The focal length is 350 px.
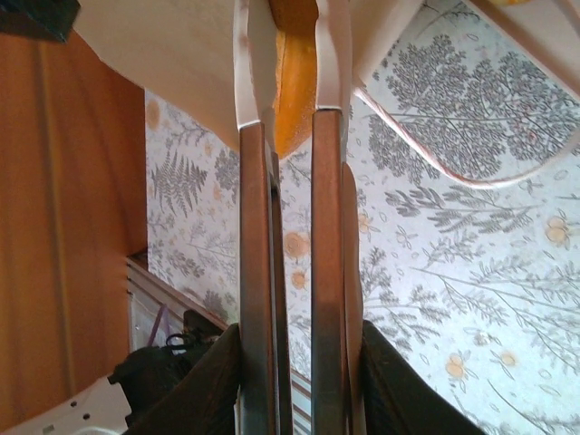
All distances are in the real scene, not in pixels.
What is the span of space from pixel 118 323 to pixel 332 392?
0.76m

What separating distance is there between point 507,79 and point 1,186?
62.9 cm

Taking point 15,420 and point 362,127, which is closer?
point 362,127

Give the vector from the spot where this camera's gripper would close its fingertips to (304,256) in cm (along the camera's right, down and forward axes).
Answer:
(1.1, 0.6, 27.9)

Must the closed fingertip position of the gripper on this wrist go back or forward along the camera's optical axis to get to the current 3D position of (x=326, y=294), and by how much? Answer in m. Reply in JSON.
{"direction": "back", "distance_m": 0.017}

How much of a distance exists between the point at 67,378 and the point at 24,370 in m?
0.08

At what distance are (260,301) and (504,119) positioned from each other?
230 millimetres

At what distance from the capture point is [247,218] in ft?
0.29

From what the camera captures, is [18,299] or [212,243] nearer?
[212,243]

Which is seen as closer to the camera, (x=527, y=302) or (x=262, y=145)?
(x=262, y=145)

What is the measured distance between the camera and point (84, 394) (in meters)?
0.35

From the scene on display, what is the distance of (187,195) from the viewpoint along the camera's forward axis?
51.4 centimetres

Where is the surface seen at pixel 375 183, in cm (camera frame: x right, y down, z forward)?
(7.3, -3.2, 30.6)

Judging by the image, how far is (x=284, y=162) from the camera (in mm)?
375

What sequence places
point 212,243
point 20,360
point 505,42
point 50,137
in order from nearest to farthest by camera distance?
point 505,42, point 212,243, point 50,137, point 20,360

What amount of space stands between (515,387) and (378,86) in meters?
0.25

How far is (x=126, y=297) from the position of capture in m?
0.71

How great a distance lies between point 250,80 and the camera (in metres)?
0.10

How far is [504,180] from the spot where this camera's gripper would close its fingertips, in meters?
0.21

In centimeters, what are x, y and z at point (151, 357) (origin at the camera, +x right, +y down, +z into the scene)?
(-16.0, 15.6, 40.1)

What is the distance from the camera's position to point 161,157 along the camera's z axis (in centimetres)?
54.8

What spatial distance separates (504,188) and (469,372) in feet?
0.47

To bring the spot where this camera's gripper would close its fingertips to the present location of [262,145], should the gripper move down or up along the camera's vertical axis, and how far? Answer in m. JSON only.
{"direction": "up", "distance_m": 0.052}

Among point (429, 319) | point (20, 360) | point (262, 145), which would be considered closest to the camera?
point (262, 145)

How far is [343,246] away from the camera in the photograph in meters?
0.08

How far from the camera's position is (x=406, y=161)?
28.5cm

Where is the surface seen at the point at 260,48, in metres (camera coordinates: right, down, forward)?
(-0.010, -0.053, 0.109)
